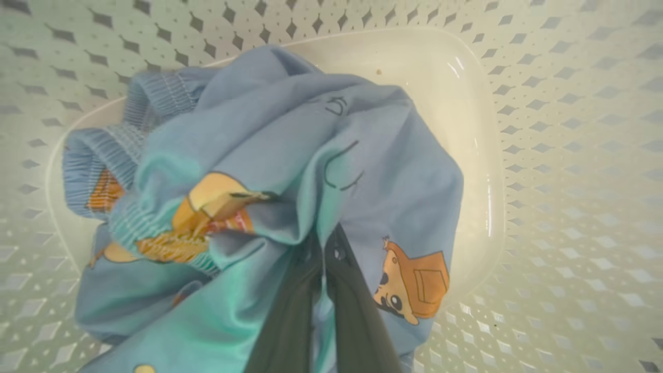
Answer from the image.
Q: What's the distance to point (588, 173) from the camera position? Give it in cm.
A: 11.8 centimetres.
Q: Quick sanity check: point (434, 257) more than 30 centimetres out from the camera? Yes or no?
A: No.
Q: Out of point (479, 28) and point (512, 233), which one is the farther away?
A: Point (512, 233).
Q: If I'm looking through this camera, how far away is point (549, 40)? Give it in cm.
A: 10.9 centimetres.
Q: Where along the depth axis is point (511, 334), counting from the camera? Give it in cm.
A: 13.8 centimetres.
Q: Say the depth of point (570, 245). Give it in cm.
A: 13.3 centimetres.
